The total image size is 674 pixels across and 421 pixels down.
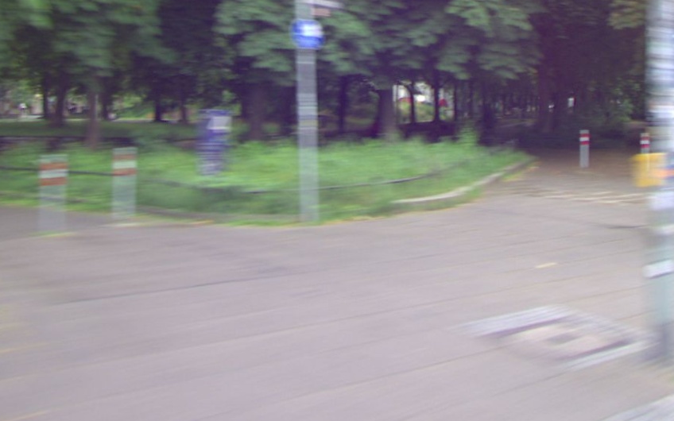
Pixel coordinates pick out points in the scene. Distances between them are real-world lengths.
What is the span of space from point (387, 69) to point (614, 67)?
14.7 meters

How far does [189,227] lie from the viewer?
1014 cm

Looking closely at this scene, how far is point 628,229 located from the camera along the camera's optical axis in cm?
958

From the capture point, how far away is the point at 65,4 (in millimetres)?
16918

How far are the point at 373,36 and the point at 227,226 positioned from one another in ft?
41.2

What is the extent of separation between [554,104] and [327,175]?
3067 centimetres

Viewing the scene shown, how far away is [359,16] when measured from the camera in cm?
2170

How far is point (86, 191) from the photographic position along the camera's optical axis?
42.0 feet

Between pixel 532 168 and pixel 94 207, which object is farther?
pixel 532 168

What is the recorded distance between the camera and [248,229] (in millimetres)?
9870

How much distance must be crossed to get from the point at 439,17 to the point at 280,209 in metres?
11.8

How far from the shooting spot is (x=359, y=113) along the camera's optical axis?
77.8m

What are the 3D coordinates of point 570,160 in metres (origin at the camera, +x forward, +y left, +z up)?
(22.32, -6.54, 1.36)

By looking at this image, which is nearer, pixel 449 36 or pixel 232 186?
pixel 232 186

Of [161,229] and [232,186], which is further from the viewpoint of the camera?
[232,186]

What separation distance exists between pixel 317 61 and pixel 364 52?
1.33 metres

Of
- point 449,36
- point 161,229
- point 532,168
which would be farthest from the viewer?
point 449,36

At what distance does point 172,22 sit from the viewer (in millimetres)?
25028

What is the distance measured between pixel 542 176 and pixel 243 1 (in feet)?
28.6

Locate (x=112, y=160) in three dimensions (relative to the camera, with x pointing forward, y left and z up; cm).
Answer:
(1653, 474, 100)

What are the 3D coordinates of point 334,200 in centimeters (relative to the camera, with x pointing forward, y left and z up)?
(1170, 5, 15)

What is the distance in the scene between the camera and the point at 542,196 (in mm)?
13334

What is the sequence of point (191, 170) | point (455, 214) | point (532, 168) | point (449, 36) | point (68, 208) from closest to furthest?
point (455, 214)
point (68, 208)
point (191, 170)
point (532, 168)
point (449, 36)
